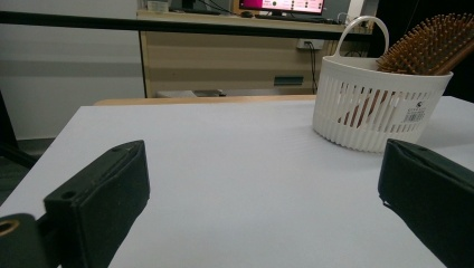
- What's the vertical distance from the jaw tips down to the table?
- around 9.1 cm
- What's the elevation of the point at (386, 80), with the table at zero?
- around 9.4 cm
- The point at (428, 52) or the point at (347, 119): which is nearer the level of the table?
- the point at (347, 119)
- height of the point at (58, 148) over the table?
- around 0.0 cm
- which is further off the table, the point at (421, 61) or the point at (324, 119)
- the point at (421, 61)
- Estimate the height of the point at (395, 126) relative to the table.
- around 4.1 cm
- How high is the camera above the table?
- around 14.8 cm
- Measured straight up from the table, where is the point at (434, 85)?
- around 9.1 cm
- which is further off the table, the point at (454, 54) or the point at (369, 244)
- the point at (454, 54)
